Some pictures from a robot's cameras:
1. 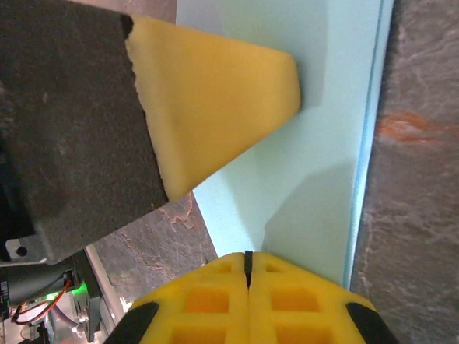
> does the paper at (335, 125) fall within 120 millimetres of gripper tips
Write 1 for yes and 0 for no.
1
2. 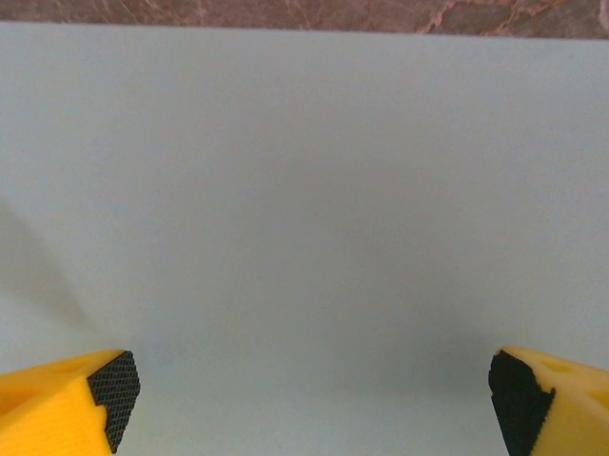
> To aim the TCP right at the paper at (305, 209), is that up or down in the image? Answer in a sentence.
In the camera picture, the jaws need to travel toward the paper at (305, 209) by going up.
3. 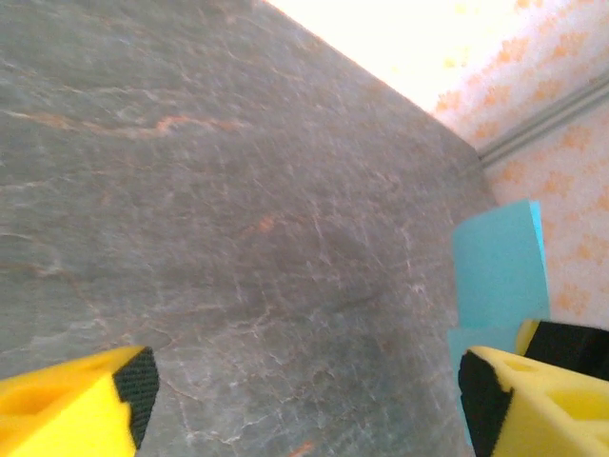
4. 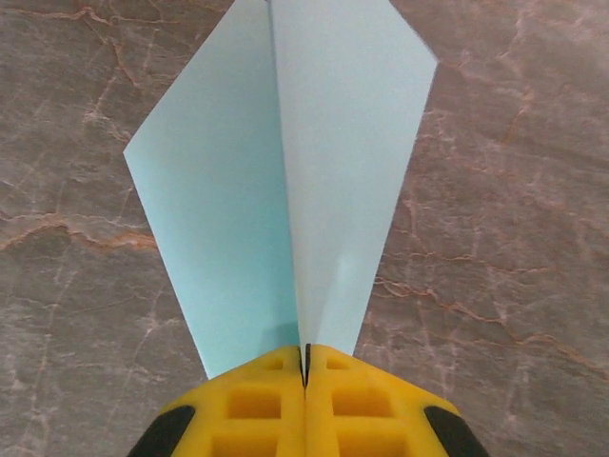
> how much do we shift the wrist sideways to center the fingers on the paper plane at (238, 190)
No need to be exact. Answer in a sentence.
The arm's lateral step to align the jaws with the paper plane at (238, 190) is 25 millimetres left.
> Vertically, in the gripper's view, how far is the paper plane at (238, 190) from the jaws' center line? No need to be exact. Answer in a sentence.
The vertical component of the paper plane at (238, 190)'s offset from the gripper axis, in the wrist image, is 27 millimetres up.
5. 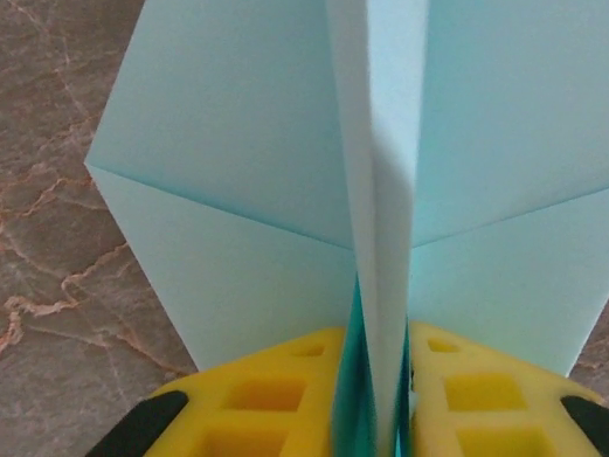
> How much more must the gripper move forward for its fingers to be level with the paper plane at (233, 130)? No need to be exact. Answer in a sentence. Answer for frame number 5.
Looking down the gripper's axis, the fingertips are behind the paper plane at (233, 130) by 17 millimetres.
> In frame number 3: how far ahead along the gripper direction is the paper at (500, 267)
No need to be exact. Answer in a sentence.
The fingertips would come level with the paper at (500, 267) after a forward move of 196 millimetres.
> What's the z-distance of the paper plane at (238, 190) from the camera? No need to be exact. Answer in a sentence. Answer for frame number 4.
Relative to the camera, the paper plane at (238, 190) sits at a depth of 129 millimetres.
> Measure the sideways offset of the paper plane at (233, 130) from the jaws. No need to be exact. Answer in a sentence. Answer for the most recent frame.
For the fingers to line up with the paper plane at (233, 130), the hand should shift 28 millimetres left.
